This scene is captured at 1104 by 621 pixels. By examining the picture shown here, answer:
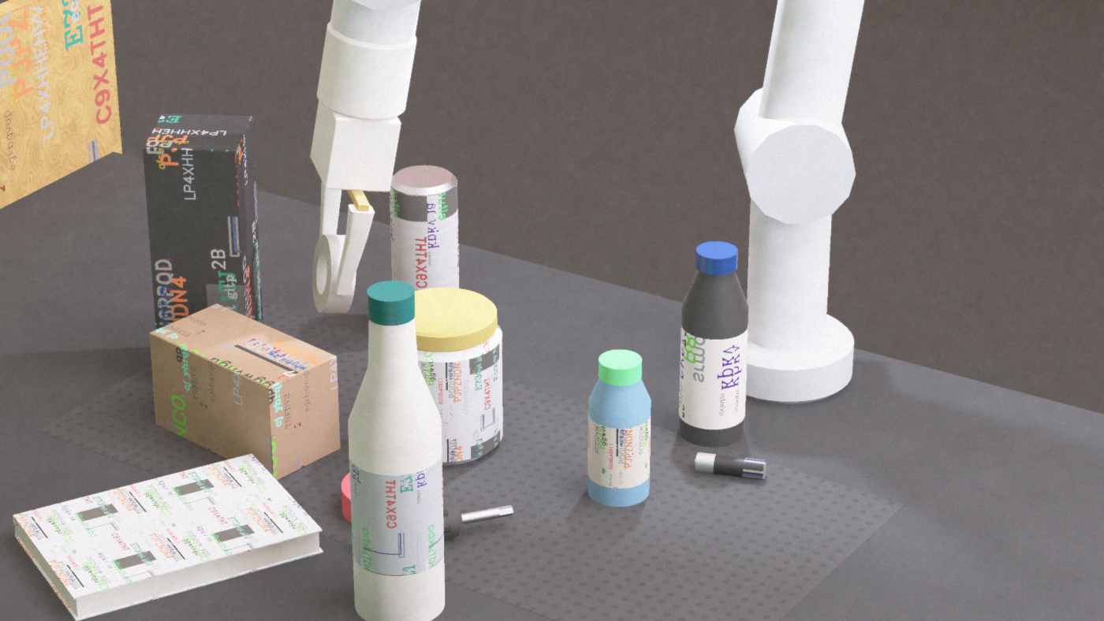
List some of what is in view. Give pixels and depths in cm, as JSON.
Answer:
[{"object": "box", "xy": [203, 216], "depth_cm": 198.1}]

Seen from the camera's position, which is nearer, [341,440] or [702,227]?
[341,440]

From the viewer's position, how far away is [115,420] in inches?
78.63

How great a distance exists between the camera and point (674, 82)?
4.543 m

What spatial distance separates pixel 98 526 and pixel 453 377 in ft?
0.889

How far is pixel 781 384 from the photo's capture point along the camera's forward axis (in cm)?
201.1

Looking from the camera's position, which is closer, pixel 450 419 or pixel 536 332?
pixel 450 419

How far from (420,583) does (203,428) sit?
0.951ft

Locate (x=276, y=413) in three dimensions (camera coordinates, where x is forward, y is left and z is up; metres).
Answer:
(1.893, 0.196, -0.073)

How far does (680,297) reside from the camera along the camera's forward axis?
379.1 centimetres

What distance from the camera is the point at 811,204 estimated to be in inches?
76.96

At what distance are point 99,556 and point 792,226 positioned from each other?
0.566 meters

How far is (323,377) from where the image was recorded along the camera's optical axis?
192.0cm

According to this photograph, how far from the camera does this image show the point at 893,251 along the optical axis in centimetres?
393.0

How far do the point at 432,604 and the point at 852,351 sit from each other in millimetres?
458

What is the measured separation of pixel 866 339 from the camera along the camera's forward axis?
3673 millimetres

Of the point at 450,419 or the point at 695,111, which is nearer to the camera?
the point at 450,419

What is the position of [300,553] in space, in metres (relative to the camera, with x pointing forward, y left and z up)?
(1.821, 0.172, -0.166)
